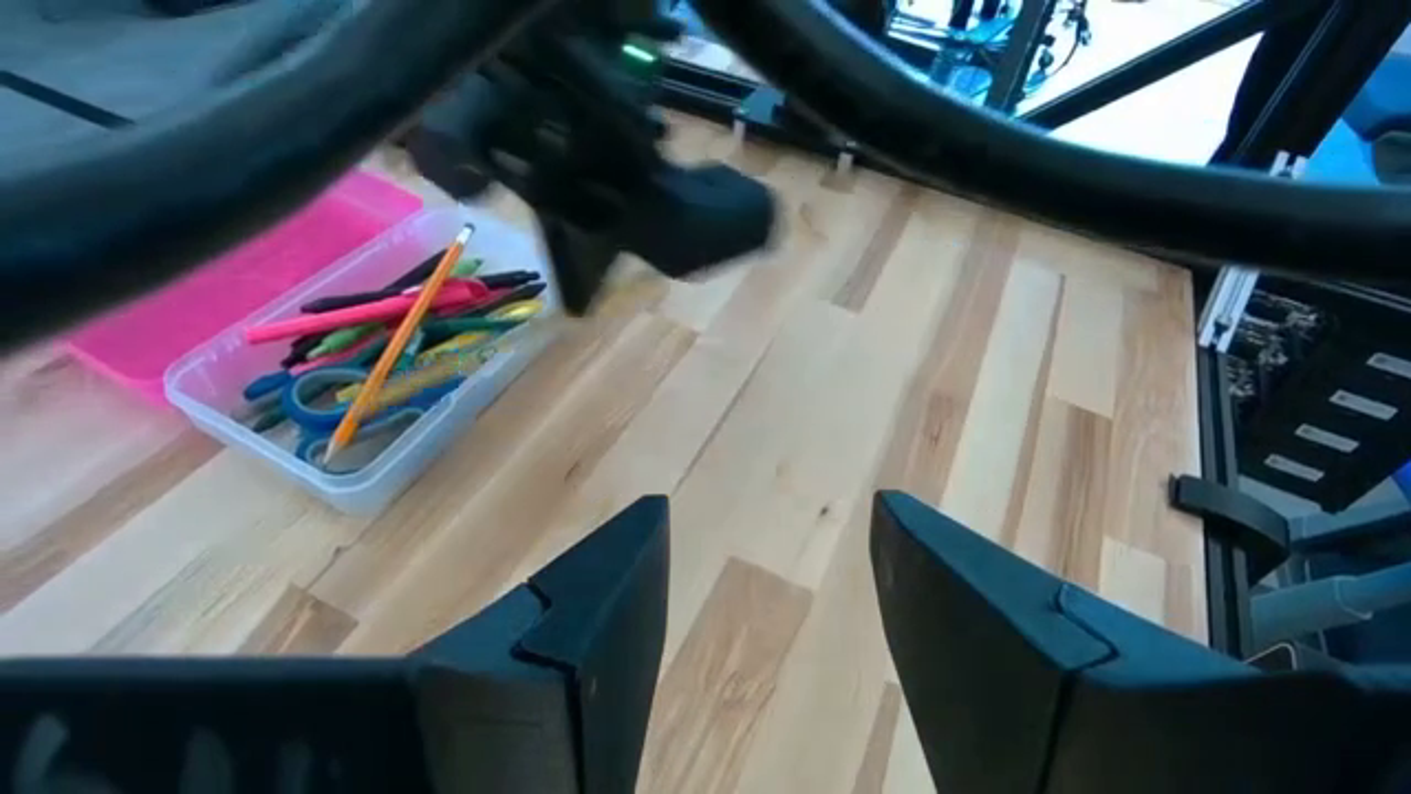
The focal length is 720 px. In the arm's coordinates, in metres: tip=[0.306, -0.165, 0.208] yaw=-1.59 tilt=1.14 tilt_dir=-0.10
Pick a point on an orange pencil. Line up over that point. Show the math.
Orange pencil: pixel (406, 334)
Where the gripper would land: below the picture
Gap right in the picture ≈ -0.152 m
Gap up in the picture ≈ 0.246 m
Picture right, in the arm's axes = (cos(yaw), sin(yaw)) = (cos(-1.59), sin(-1.59)) = (-0.019, -1.000)
Picture up, in the arm's axes = (-sin(yaw), cos(yaw)) = (1.000, -0.019)
Move = gap right × picture right + gap up × picture up = -0.152 × (-0.019, -1.000) + 0.246 × (1.000, -0.019) = (0.249, 0.147) m
Target = tip + move = (0.306, -0.165) + (0.249, 0.147) = (0.555, -0.018) m
Length of the move = √(0.249² + 0.147²) = 0.289 m
Already lined up (within 0.02 m)? 0.289 ≥ 0.02, so no
